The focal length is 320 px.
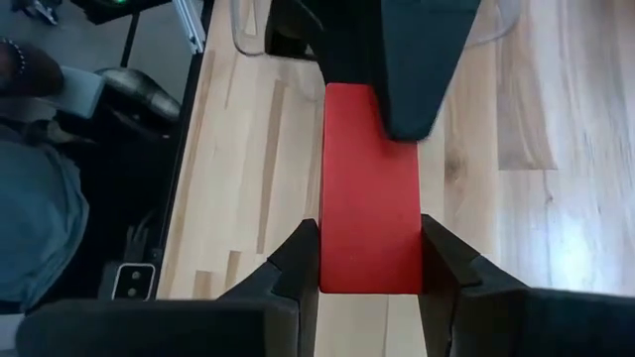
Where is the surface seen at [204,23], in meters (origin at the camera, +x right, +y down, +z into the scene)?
(-0.174, -0.236, 0.481)

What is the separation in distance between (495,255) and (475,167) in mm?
76

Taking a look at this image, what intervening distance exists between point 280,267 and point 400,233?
0.038 m

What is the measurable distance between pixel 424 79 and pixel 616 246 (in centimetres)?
24.5

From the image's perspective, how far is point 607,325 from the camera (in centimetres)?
3.5

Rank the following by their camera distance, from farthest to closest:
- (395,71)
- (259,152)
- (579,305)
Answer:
(259,152) > (395,71) > (579,305)

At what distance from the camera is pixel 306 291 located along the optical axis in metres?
0.077

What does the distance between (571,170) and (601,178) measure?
1.9 centimetres

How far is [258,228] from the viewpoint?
13.93 inches

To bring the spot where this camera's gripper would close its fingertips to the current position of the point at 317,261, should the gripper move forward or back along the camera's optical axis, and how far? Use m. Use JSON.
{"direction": "back", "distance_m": 0.020}

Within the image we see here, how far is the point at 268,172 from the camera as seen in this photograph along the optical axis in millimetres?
367

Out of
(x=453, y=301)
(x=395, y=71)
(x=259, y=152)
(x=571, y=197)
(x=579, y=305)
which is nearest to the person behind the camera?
(x=579, y=305)

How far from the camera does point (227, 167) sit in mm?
394

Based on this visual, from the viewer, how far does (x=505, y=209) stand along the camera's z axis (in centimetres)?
26.3

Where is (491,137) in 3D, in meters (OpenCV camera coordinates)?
(0.149, -0.038, 0.281)

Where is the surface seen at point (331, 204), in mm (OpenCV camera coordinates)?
(3, 7, 96)

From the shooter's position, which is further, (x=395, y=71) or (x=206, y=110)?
(x=206, y=110)

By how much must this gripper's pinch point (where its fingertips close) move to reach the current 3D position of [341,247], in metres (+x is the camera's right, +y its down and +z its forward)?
(-0.005, 0.001, -0.017)

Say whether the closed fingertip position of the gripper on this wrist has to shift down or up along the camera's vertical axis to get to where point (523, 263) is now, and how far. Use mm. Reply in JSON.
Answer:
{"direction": "down", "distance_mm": 46}

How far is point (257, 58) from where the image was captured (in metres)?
0.423

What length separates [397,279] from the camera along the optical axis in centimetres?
9.1

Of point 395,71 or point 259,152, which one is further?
point 259,152

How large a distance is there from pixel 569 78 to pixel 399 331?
256mm

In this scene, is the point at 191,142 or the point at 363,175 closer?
the point at 363,175

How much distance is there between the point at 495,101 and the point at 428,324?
0.273m

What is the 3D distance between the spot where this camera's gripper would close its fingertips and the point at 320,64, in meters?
0.063

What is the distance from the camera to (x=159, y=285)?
1.277ft
